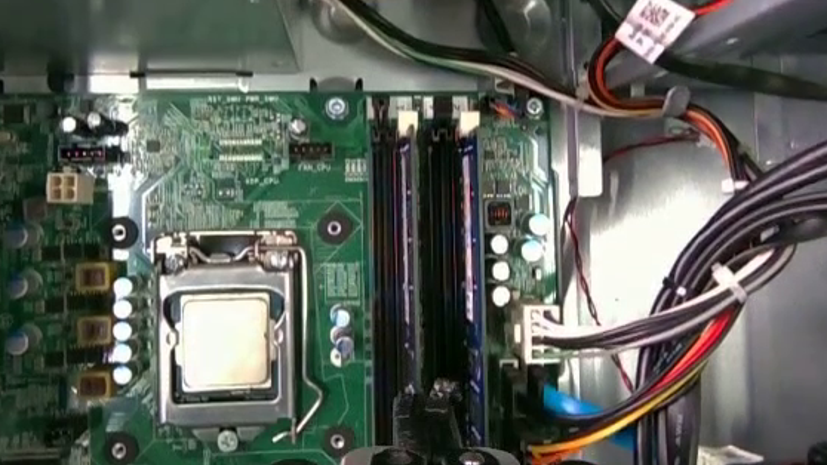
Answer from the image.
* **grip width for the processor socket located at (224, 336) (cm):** 3.3
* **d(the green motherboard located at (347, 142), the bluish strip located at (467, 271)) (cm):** 6.3
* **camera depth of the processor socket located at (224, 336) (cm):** 20.1
